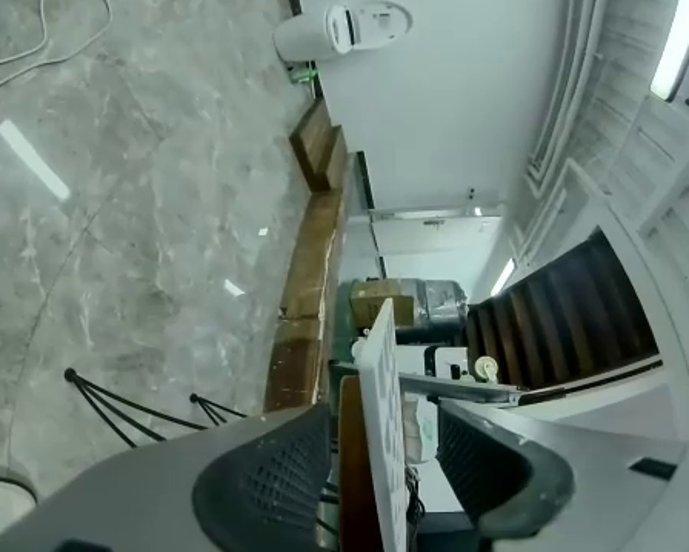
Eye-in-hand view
<question>the camera and pixel (497, 320) less than 500 cm apart? (Y/N)</question>
<answer>Y</answer>
<question>the depth at pixel (546, 232)? Round it. Use a full sentence.</question>
<answer>In this image, the depth of pixel (546, 232) is roughly 227 cm.</answer>
<question>Tell me the distance from the viewpoint to pixel (540, 136). Round it. Use a full sentence.</question>
<answer>Pixel (540, 136) lies at roughly 198 cm from the camera.</answer>
<question>From the camera's point of view, is pixel (574, 380) or pixel (420, 125) farther away? Use a full sentence.</question>
<answer>Of pixel (420, 125) and pixel (574, 380), the one farther from the camera is pixel (420, 125).</answer>
<question>Pixel (565, 171) vs pixel (389, 216): is the first one farther from the camera? (Y/N)</question>
<answer>N</answer>
